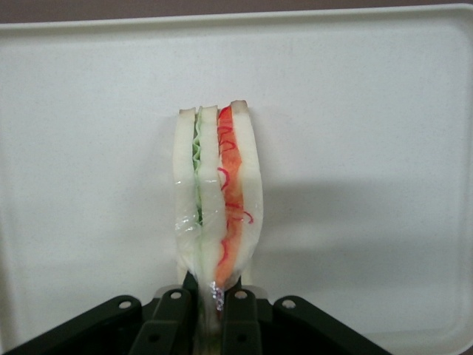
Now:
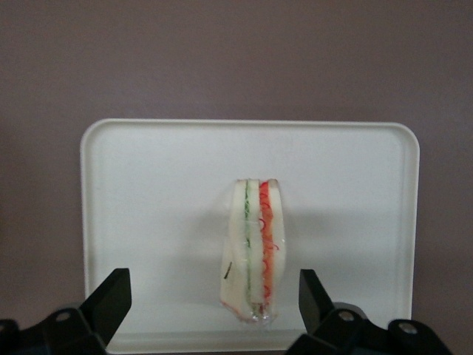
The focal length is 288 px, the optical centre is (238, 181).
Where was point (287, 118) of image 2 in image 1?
[281, 12]
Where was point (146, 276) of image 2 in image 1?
[82, 274]
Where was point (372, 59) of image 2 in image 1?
out of view
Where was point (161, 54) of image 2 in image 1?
out of view
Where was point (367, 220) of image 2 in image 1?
[414, 170]
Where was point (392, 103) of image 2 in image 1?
out of view
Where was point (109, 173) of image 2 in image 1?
[3, 119]
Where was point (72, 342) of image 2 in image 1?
on the gripper
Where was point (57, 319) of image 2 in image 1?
on the gripper
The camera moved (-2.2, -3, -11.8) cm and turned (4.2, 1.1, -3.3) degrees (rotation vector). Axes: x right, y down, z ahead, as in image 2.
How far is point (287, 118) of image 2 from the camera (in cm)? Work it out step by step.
In image 1: (281, 12)
Lens distortion: small
Without the rotation = (281, 12) rotated by (-4.2, -1.1, 3.3) degrees = (282, 42)
Shift in y = 42 - 118 = -76 px
Pixels from centre = 42 - 181 = -139 px
Depth = (focal length * move down - pixels from centre * move ahead) / shift = (288 * (-3) - (-139) * (-11.8)) / (-76) = (-864 - 1640.2) / (-76) = -2504.2 / (-76) = 32.9 cm
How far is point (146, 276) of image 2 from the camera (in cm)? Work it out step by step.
In image 1: (82, 274)
Lens distortion: small
Without the rotation = (82, 274) rotated by (-4.2, -1.1, 3.3) degrees = (65, 289)
Shift in x = 65 - 146 = -81 px
Pixels from centre = 65 - 238 = -173 px
Depth = (focal length * move right - pixels from centre * move ahead) / shift = (288 * (-2.2) - (-173) * (-11.8)) / (-81) = (-633.6 - 2041.4) / (-81) = -2675 / (-81) = 33.0 cm
